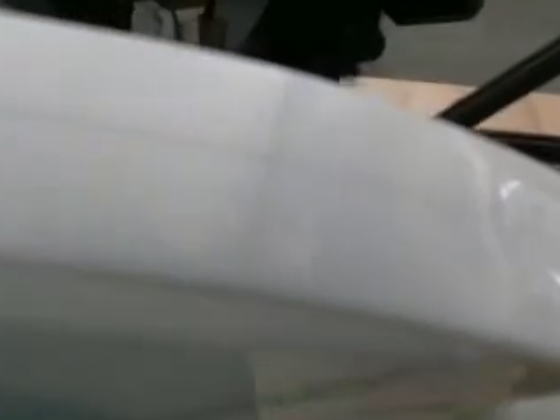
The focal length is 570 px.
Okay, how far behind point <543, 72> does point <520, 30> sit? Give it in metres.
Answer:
2.21
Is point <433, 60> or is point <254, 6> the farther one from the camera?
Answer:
point <433, 60>
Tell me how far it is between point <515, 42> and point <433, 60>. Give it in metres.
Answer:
0.44
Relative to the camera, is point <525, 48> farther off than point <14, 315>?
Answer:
Yes.
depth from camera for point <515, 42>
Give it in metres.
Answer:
2.56
